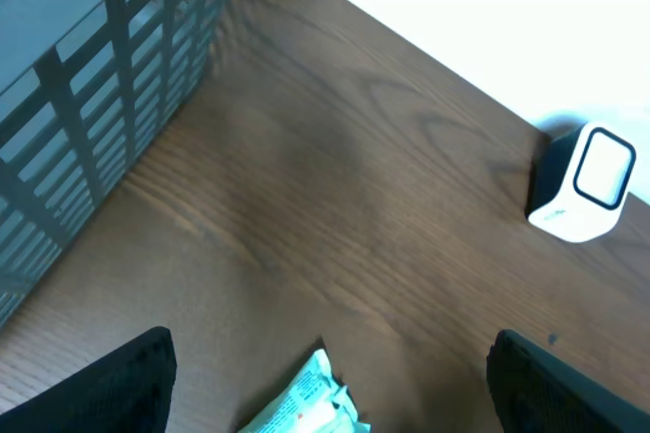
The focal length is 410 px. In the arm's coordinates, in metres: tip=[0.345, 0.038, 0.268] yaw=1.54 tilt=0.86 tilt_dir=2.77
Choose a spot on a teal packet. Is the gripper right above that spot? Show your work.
Teal packet: at (315, 408)
Going straight down, the gripper lands at: (208, 350)
Error right in the image: about 0.086 m
Error up in the image: about -0.044 m
Image right, in the arm's axes = (cos(yaw), sin(yaw)) = (cos(1.54), sin(1.54)) = (0.031, 1.000)
Image up, in the arm's axes = (-sin(yaw), cos(yaw)) = (-1.000, 0.031)
Move = error right * image right + error up * image up = 0.086 * (0.031, 1.000) + (-0.044) * (-1.000, 0.031) = (0.047, 0.085) m
Goal = tip + move = (0.345, 0.038) + (0.047, 0.085) = (0.392, 0.123) m
Distance to move = sqrt(0.047^2 + 0.085^2) = 0.097 m
Lined up (within 0.02 m)? 0.097 >= 0.02, so no
